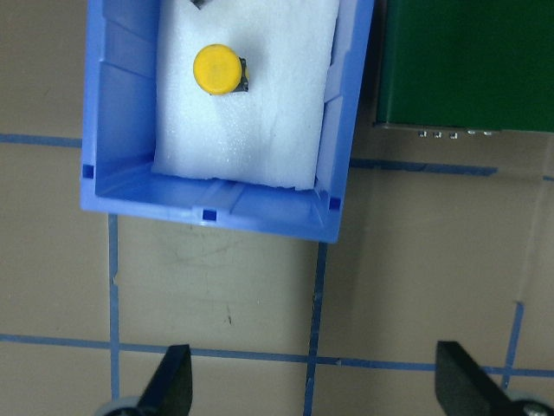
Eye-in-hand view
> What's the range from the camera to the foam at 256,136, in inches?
I'd say 15.8 inches.
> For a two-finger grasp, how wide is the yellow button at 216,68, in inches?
Roughly 1.5 inches.
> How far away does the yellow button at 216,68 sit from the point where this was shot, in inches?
12.4 inches.
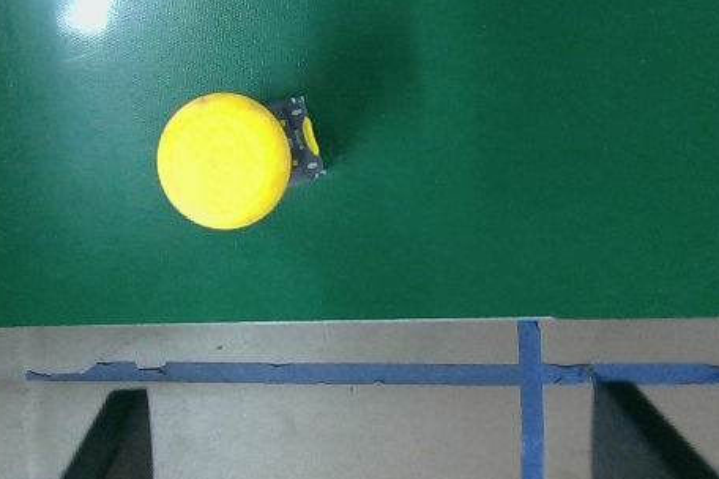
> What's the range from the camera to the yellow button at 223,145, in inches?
I'd say 8.3 inches.
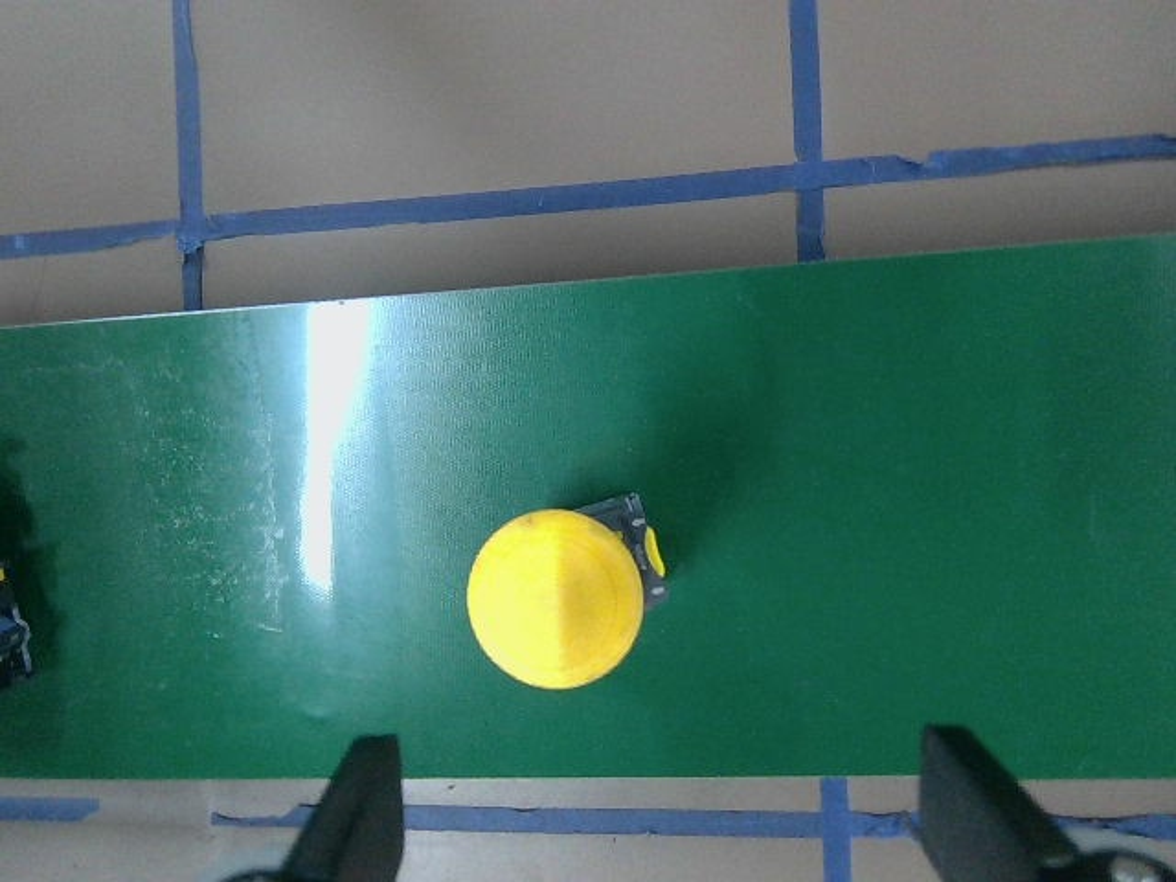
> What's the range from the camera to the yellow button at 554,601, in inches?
I'd say 7.9 inches.
